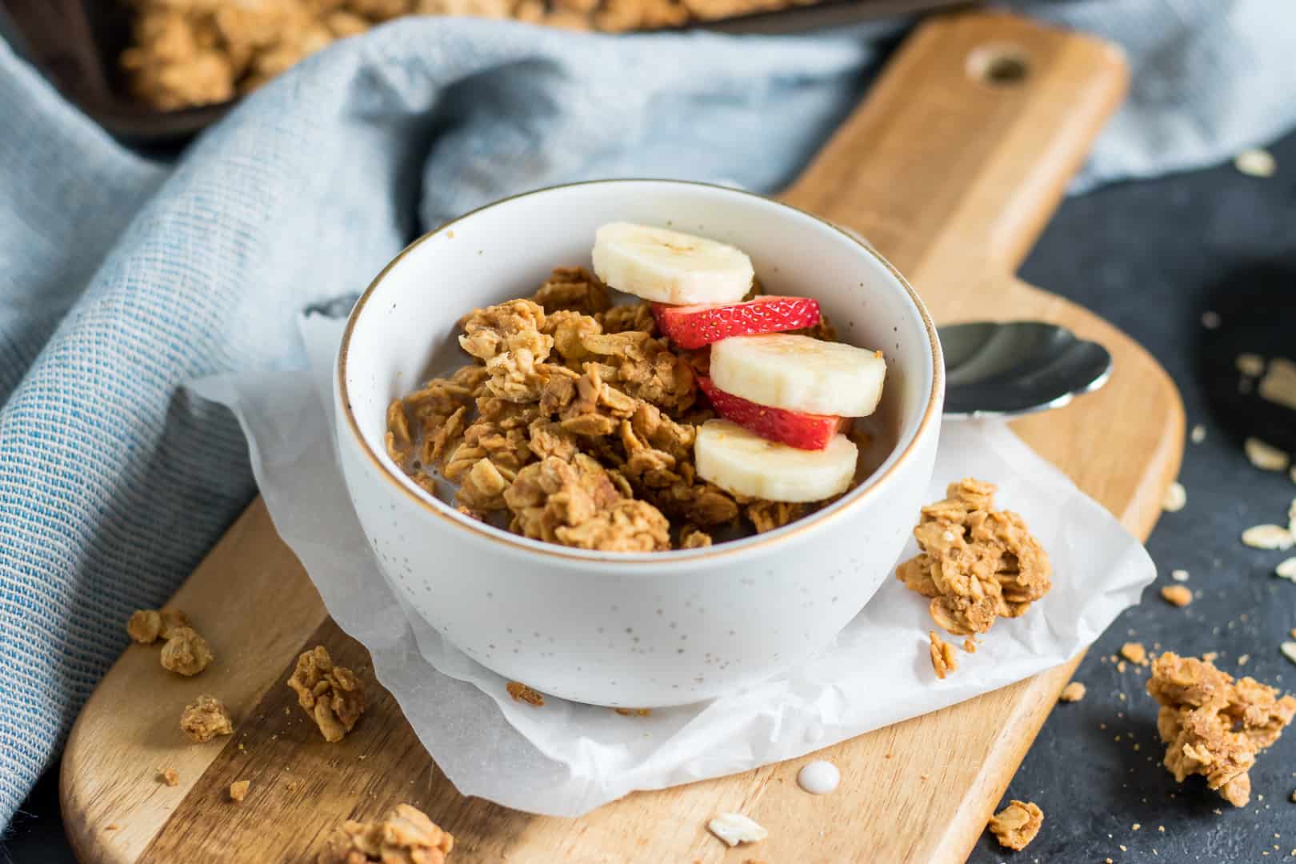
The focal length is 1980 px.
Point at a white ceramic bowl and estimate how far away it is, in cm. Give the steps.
Location: (606, 590)
Opposite edges: (341, 424), (922, 502)
Span in pixels = √((922 - 341)² + (502 - 424)²) = 586 px
Actual span ≈ 10.7 cm
Distance = focal length · actual span / span in pixels = 1980 · 10.7 / 586 = 36.2 cm
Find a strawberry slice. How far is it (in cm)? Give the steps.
Location: (734, 319)
Opposite edges: (658, 326), (818, 311)
Span in pixels = √((818 - 658)² + (326 - 311)²) = 161 px
Actual span ≈ 3.1 cm
Distance = focal length · actual span / span in pixels = 1980 · 3.1 / 161 = 38.1 cm
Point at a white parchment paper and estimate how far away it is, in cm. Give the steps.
Location: (670, 736)
Opposite edges: (320, 594), (1137, 600)
Span in pixels = √((1137 - 320)² + (600 - 594)²) = 817 px
Actual span ≈ 16.3 cm
Distance = focal length · actual span / span in pixels = 1980 · 16.3 / 817 = 39.5 cm
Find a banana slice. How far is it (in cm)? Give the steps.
Location: (800, 374)
Opposite edges: (712, 362), (882, 385)
Span in pixels = √((882 - 712)² + (385 - 362)²) = 172 px
Actual span ≈ 3.2 cm
Distance = focal length · actual span / span in pixels = 1980 · 3.2 / 172 = 36.8 cm
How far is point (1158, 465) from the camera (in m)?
0.445
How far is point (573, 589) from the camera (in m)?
0.342
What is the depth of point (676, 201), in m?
0.414
